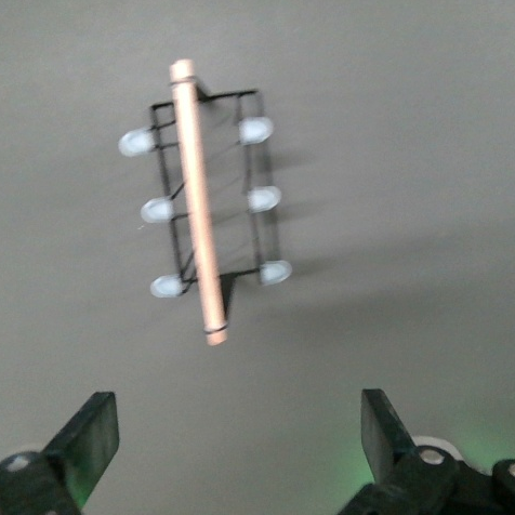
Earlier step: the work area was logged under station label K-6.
1. Along the line the hand is pointing, how far ahead of the fingertips does the spot seen at (x=197, y=202) lie? Tell me briefly.
Still 209 millimeters.
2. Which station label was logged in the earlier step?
K-6
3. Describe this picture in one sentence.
A black wire frame with pale rounded tips and a light wooden-looking rod across it sits on a plain grey surface, with two dark gripper fingers at the bottom edge.
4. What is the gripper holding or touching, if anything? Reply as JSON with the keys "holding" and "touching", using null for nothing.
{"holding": null, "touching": null}
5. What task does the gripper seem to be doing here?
Possibly approaching a wire rack
